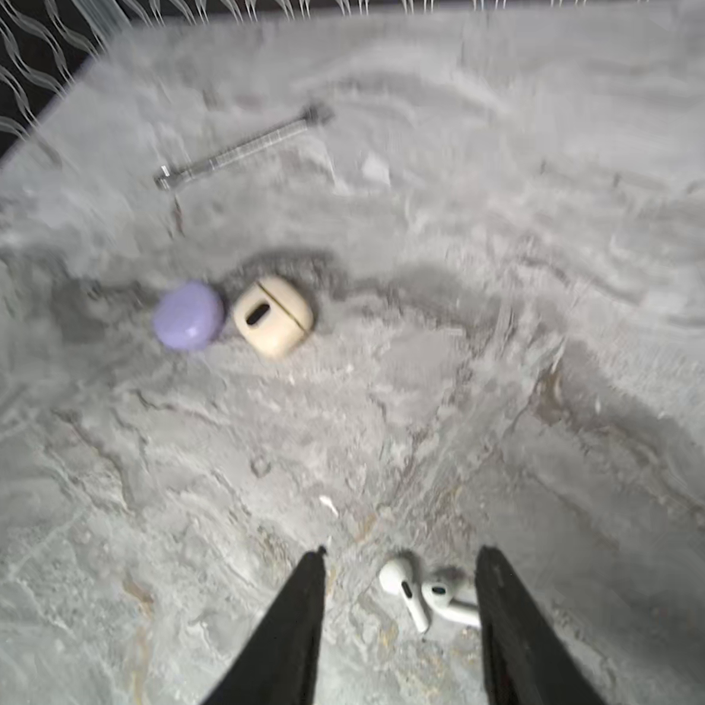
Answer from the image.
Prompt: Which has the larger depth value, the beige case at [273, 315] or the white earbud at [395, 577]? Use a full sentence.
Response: Given the beige case at [273, 315] and the white earbud at [395, 577], the farther one from the lens is the beige case.

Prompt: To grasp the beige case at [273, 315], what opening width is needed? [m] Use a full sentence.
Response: A gripper closing on the beige case at [273, 315] needs an opening of about 0.044 metres.

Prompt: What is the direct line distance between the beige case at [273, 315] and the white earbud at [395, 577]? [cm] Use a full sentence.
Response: The 3D distance between the beige case at [273, 315] and the white earbud at [395, 577] comes to 16.4 centimetres.

